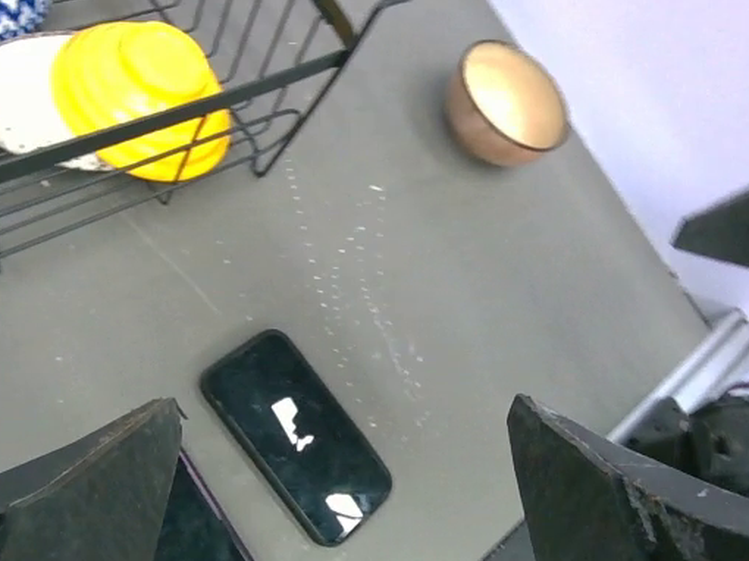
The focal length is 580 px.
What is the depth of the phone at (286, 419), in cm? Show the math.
Physical span: about 15.1 cm
Edges: (234, 351), (364, 521)
Span in pixels = sqrt((364 - 234)^2 + (521 - 351)^2) = 214 px
Depth = focal length * physical span / span in pixels = 580 * 15.1 / 214 = 40.9 cm
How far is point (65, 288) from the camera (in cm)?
38.1
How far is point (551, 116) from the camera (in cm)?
58.6
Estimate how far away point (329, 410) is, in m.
0.419
